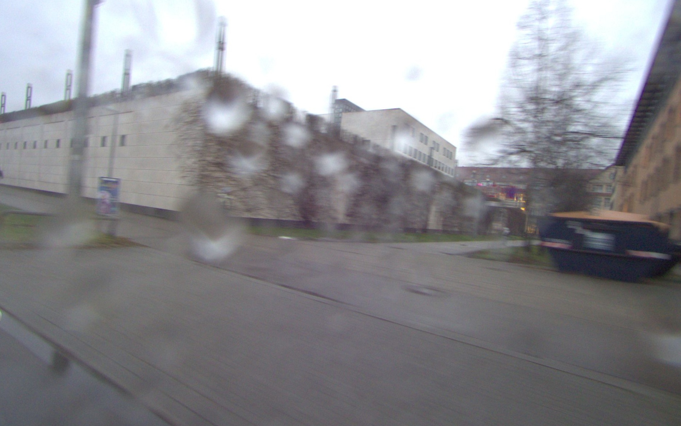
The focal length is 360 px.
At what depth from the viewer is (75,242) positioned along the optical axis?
7.77 m

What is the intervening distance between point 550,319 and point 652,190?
31.0 metres

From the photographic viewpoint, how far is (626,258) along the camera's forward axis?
36.1 ft

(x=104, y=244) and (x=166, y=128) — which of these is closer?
(x=104, y=244)

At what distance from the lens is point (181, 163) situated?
16660mm

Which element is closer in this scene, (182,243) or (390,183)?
(182,243)

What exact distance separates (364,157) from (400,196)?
714 cm

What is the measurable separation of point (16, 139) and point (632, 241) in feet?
139

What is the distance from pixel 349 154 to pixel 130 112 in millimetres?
13282

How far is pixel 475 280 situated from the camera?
7901 mm

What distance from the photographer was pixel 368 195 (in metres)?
27.8

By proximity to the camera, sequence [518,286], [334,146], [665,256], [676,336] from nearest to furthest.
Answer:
1. [676,336]
2. [518,286]
3. [665,256]
4. [334,146]

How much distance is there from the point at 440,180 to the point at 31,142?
123ft

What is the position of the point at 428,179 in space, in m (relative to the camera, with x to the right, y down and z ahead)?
(9.11, -3.36, 37.44)

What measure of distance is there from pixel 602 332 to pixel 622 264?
309 inches

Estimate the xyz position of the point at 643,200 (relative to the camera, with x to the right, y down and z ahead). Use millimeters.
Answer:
(27934, -1083, 33264)

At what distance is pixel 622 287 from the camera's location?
31.3 ft

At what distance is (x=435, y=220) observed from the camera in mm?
40288

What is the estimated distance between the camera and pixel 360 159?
26258mm

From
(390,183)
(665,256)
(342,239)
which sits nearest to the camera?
(665,256)

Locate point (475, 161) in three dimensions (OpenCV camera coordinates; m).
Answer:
(7.09, -2.61, 18.97)

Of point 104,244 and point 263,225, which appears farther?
point 263,225

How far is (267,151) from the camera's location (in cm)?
1880
